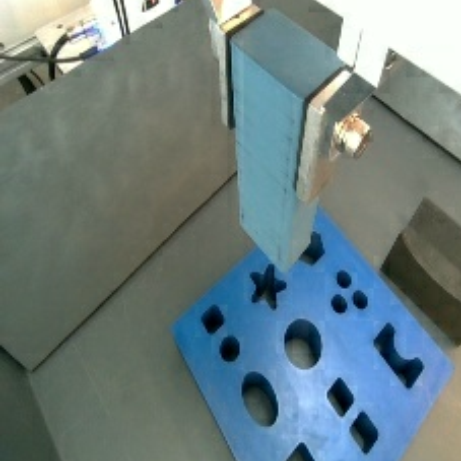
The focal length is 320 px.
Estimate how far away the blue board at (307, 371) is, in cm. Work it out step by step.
Physical size ≈ 22.6 cm
Edges: (227, 439), (395, 298)
Size in pixels = √((395 − 227)² + (439 − 298)²) = 219 px
Distance = focal length × physical size / size in pixels = 320 × 22.6 / 219 = 33.0 cm
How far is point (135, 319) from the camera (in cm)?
41.6
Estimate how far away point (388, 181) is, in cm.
52.9
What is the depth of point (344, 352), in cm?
35.3
